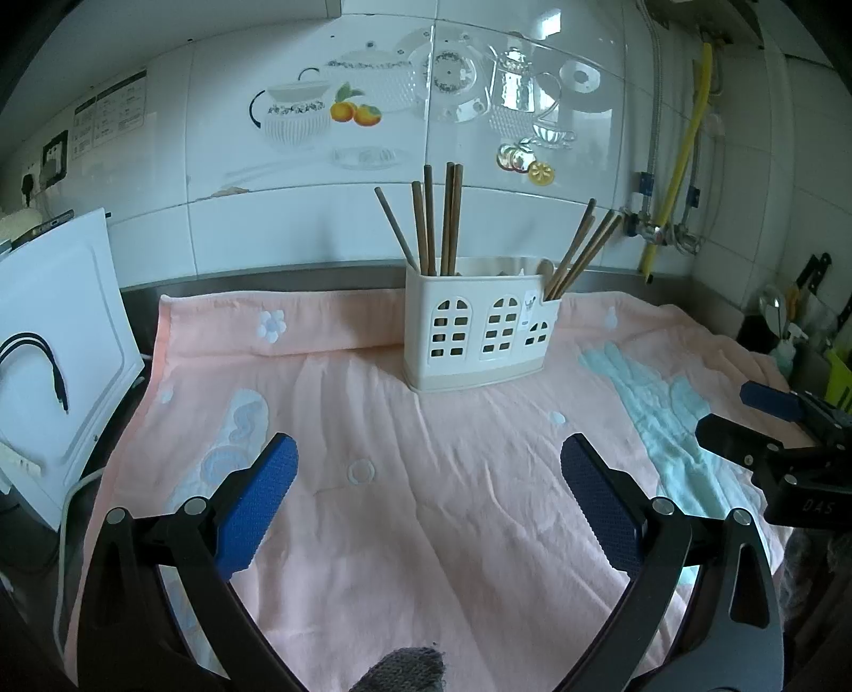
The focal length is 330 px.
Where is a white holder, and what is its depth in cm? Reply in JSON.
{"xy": [477, 328], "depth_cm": 35.7}
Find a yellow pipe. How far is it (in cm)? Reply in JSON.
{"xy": [649, 253], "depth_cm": 52.1}
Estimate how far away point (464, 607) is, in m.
0.17
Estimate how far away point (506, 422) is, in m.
0.35
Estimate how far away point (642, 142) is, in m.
0.41
